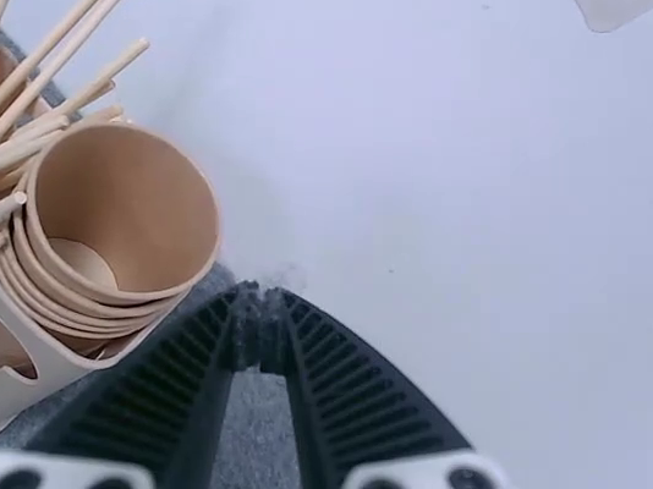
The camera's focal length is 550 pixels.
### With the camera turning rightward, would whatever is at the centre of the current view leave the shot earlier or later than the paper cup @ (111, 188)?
later

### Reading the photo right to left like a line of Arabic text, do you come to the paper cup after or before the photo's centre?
after

